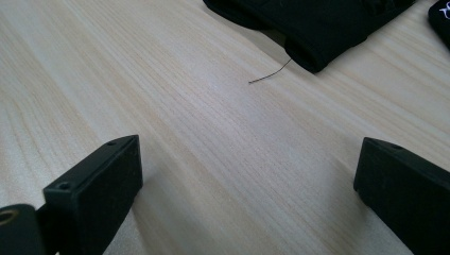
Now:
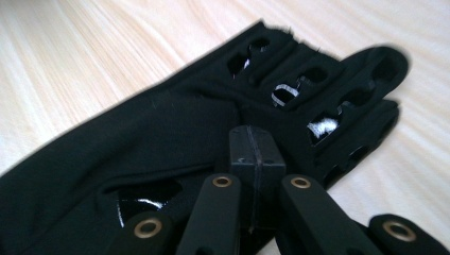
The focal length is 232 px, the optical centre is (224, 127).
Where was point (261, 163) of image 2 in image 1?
moved
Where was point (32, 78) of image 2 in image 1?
out of view
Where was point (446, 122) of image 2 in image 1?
out of view
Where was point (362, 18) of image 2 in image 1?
out of view
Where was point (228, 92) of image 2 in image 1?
out of view
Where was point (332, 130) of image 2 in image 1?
out of view
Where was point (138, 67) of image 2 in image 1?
out of view
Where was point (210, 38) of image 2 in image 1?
out of view
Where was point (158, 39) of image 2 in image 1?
out of view
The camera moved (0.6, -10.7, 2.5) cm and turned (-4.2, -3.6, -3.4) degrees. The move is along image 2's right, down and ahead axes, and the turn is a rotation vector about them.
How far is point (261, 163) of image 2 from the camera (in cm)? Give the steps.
Same point in image 1: it moved, so can't triangulate
Depth ≈ 7.4 cm
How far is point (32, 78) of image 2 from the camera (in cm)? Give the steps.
Same point in image 1: out of view, so can't triangulate
Depth ≈ 14.6 cm
